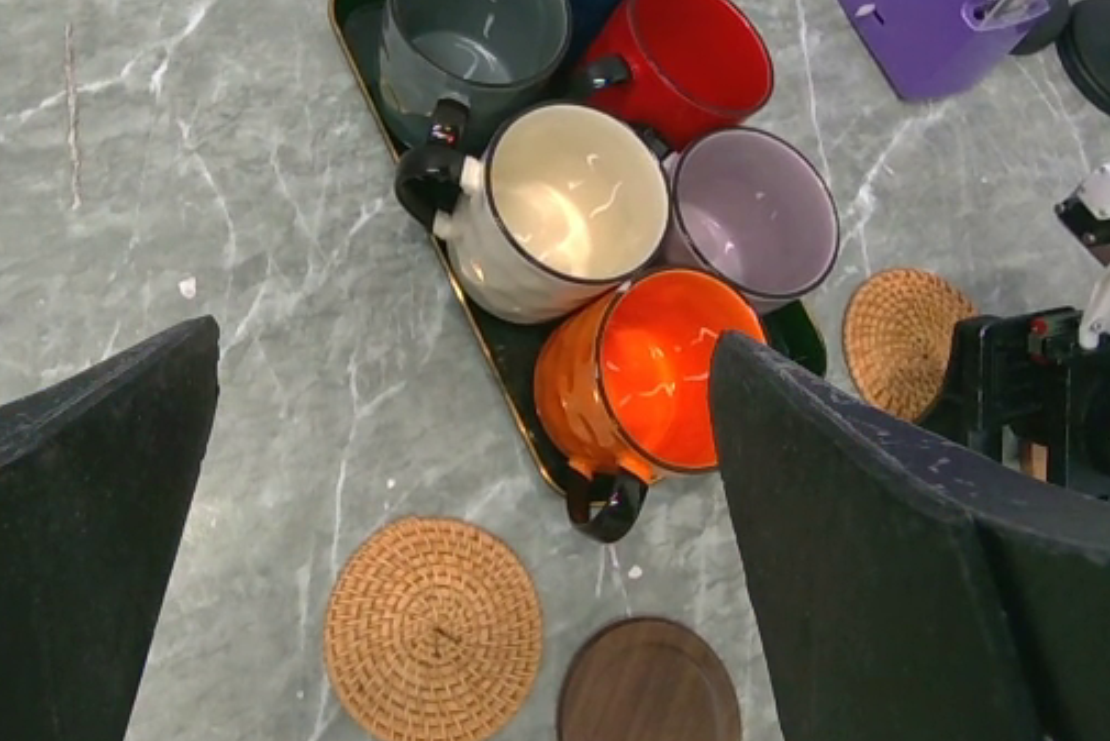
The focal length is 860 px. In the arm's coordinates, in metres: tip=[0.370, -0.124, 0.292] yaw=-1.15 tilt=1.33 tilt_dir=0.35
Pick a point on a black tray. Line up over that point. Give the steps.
Black tray: pixel (511, 346)
Where the gripper would land: (320, 528)
Error right in the picture ~ 0.086 m
Error up in the picture ~ 0.091 m
Picture right, in the arm's axes = (cos(yaw), sin(yaw)) = (cos(-1.15), sin(-1.15)) = (0.408, -0.913)
Picture up, in the arm's axes = (-sin(yaw), cos(yaw)) = (0.913, 0.408)
Move = error right * picture right + error up * picture up = 0.086 * (0.408, -0.913) + 0.091 * (0.913, 0.408) = (0.118, -0.041) m
New position = tip + move = (0.370, -0.124) + (0.118, -0.041) = (0.488, -0.165) m
Distance to move = sqrt(0.118**2 + (-0.041)**2) = 0.125 m
Already lined up (within 0.02 m)? 0.125 >= 0.02, so no
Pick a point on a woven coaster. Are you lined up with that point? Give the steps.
Woven coaster: pixel (434, 634)
Where the gripper would land: (320, 528)
Error right in the picture ~ 0.054 m
Error up in the picture ~ -0.044 m
Picture right, in the arm's axes = (cos(yaw), sin(yaw)) = (cos(-1.15), sin(-1.15)) = (0.408, -0.913)
Picture up, in the arm's axes = (-sin(yaw), cos(yaw)) = (0.913, 0.408)
Move = error right * picture right + error up * picture up = 0.054 * (0.408, -0.913) + (-0.044) * (0.913, 0.408) = (-0.018, -0.067) m
New position = tip + move = (0.370, -0.124) + (-0.018, -0.067) = (0.352, -0.191) m
Distance to move = sqrt((-0.018)**2 + (-0.067)**2) = 0.069 m
Lined up (within 0.02 m)? 0.069 >= 0.02, so no
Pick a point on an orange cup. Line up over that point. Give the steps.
Orange cup: pixel (623, 368)
Where the gripper would land: (320, 528)
Error right in the picture ~ 0.142 m
Error up in the picture ~ 0.081 m
Picture right, in the arm's axes = (cos(yaw), sin(yaw)) = (cos(-1.15), sin(-1.15)) = (0.408, -0.913)
Picture up, in the arm's axes = (-sin(yaw), cos(yaw)) = (0.913, 0.408)
Move = error right * picture right + error up * picture up = 0.142 * (0.408, -0.913) + 0.081 * (0.913, 0.408) = (0.132, -0.097) m
New position = tip + move = (0.370, -0.124) + (0.132, -0.097) = (0.502, -0.221) m
Distance to move = sqrt(0.132**2 + (-0.097)**2) = 0.164 m
Already lined up (within 0.02 m)? 0.164 >= 0.02, so no
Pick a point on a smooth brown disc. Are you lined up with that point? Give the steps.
Smooth brown disc: pixel (647, 698)
Where the gripper would land: (320, 528)
Error right in the picture ~ 0.155 m
Error up in the picture ~ -0.069 m
Picture right, in the arm's axes = (cos(yaw), sin(yaw)) = (cos(-1.15), sin(-1.15)) = (0.408, -0.913)
Picture up, in the arm's axes = (-sin(yaw), cos(yaw)) = (0.913, 0.408)
Move = error right * picture right + error up * picture up = 0.155 * (0.408, -0.913) + (-0.069) * (0.913, 0.408) = (0.000, -0.170) m
New position = tip + move = (0.370, -0.124) + (0.000, -0.170) = (0.370, -0.294) m
Distance to move = sqrt(0.000**2 + (-0.170)**2) = 0.170 m
Lined up (within 0.02 m)? 0.170 >= 0.02, so no
